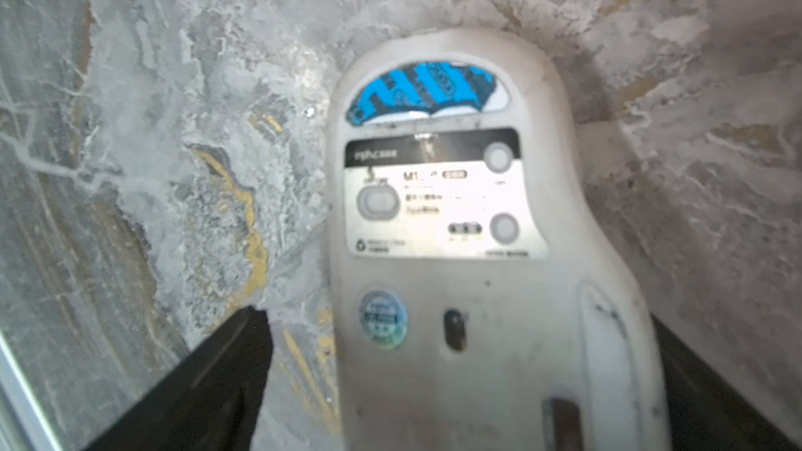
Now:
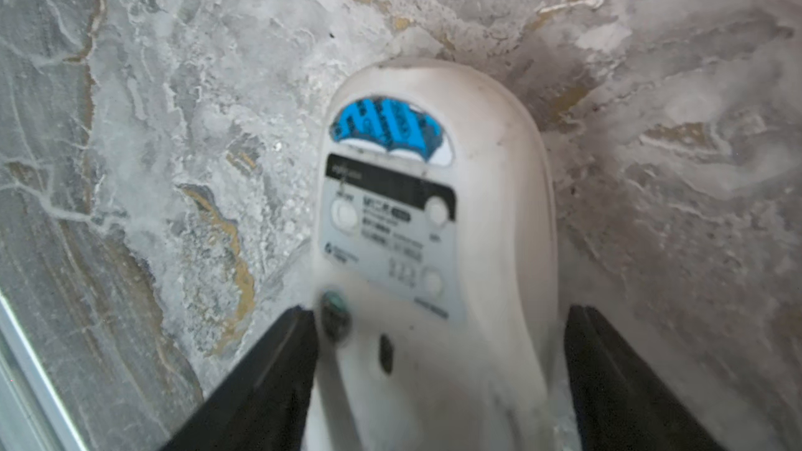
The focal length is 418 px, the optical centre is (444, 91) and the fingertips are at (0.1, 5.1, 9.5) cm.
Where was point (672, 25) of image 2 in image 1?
[752, 24]
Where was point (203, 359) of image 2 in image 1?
[200, 336]
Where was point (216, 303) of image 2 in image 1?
[222, 276]
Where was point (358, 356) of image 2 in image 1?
[421, 346]
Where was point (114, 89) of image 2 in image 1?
[119, 31]
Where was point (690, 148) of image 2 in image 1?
[756, 150]
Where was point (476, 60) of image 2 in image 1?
[542, 39]
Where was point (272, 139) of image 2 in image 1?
[304, 103]
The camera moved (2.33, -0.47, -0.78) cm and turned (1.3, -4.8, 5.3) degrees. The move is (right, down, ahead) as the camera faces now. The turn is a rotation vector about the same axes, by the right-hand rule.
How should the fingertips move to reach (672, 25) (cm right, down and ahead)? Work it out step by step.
Same point in image 1: (752, 24)
Lens distortion: small
Without the rotation = (752, 24) rotated by (-1.3, 4.8, -5.3) degrees = (800, -2)
Parallax in x = 800 − 672 = 128 px
Pixels from centre = 800 − 444 = 356 px
Depth = (focal length × move right − pixels from centre × move ahead) / parallax = (418 × 2.33 − 356 × (-0.78)) / 128 = (973.94 − (-277.68)) / 128 = 1251.62 / 128 = 9.8 cm
Right of the camera ≈ 5.4 cm
Down from the camera ≈ -1.4 cm
Offset = (right, down, depth) − fingertips = (5.4, -1.4, 9.8) − (0.1, 5.1, 9.5) = (5.3, -6.5, 0.3) cm
Between the fingers? no
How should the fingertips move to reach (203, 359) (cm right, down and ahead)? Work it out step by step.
Same point in image 1: (200, 336)
Lens distortion: small
Without the rotation = (200, 336) rotated by (-1.3, 4.8, -5.3) degrees = (265, 358)
Parallax in x = 265 − 203 = 62 px
Pixels from centre = 265 − 444 = -179 px
Depth = (focal length × move right − pixels from centre × move ahead) / parallax = (418 × 2.33 − (-179) × (-0.78)) / 62 = (973.94 − 139.62) / 62 = 834.32 / 62 = 13.5 cm
Right of the camera ≈ -7.8 cm
Down from the camera ≈ 8.1 cm
Offset = (right, down, depth) − fingertips = (-7.8, 8.1, 13.5) − (0.1, 5.1, 9.5) = (-7.9, 3.0, 4.0) cm
Between the fingers? no
